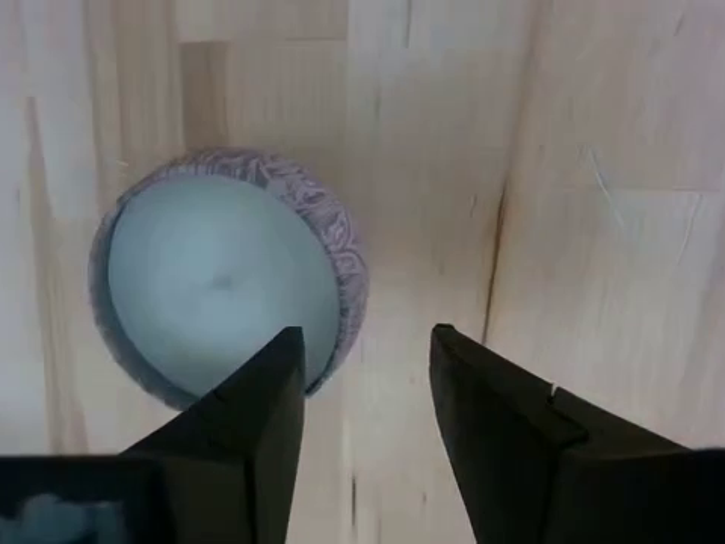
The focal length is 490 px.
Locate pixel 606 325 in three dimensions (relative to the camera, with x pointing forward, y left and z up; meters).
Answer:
(0.130, -0.062, -0.014)

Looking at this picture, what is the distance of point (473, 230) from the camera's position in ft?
0.417

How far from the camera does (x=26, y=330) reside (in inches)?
6.03

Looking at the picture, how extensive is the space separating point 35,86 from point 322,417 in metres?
0.124

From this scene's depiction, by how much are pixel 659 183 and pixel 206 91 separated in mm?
113

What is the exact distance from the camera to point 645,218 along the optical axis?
0.398 feet

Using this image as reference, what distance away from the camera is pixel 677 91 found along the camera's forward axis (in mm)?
113

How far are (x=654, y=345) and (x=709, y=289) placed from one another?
0.018 m

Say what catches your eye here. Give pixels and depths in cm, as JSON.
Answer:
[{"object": "tealight", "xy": [221, 295], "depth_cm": 12.4}]

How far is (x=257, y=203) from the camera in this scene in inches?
4.52

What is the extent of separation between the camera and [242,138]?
0.417 feet

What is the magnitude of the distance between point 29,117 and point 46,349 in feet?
0.240

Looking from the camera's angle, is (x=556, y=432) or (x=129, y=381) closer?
(x=556, y=432)

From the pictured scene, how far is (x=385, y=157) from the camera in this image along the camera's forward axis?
124 millimetres

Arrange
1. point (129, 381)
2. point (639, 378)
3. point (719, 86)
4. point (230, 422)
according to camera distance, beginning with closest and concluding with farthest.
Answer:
point (230, 422) < point (719, 86) < point (639, 378) < point (129, 381)

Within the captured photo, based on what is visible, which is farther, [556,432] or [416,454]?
[416,454]

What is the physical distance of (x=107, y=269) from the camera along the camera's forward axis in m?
0.123

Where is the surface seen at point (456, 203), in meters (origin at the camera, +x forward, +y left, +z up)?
(0.126, -0.023, 0.017)
